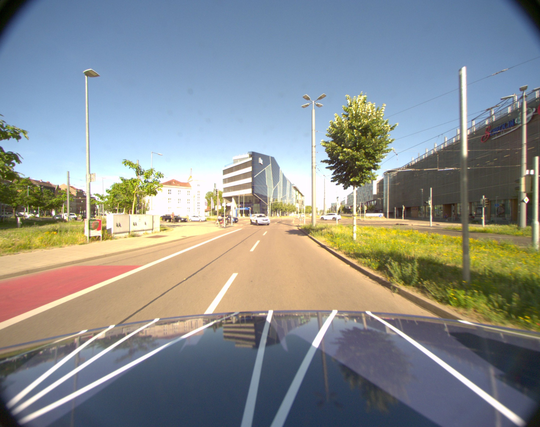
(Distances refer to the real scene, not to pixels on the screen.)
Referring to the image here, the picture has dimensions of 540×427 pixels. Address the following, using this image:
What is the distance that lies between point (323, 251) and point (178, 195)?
3167 inches

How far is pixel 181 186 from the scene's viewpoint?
7772 cm

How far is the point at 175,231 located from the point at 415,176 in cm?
9476

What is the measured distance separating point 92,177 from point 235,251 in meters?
8.27

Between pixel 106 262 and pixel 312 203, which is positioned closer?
pixel 106 262

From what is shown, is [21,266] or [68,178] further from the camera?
[68,178]

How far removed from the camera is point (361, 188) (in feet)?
26.8

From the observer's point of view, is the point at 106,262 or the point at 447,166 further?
the point at 447,166

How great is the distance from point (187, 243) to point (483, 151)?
65.5 meters

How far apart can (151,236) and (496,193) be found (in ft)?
211

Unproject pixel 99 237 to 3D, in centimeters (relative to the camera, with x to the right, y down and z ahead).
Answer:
(-896, 116, 993)

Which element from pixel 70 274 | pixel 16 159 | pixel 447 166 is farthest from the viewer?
pixel 447 166

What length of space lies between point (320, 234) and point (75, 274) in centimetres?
1045

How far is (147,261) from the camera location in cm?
713

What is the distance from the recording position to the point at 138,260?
7.23 metres

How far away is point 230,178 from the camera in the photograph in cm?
7437

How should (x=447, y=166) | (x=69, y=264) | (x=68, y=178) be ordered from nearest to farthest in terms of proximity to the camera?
1. (x=69, y=264)
2. (x=68, y=178)
3. (x=447, y=166)

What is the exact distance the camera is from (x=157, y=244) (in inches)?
407

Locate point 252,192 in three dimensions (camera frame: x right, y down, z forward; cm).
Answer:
(-629, -773, 6367)

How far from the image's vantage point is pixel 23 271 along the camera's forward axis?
18.2 feet

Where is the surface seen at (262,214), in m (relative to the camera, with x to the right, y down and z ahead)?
(-1.23, -0.13, 27.91)

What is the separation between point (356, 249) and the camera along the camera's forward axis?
743 cm

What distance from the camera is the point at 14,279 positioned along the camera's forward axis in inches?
199
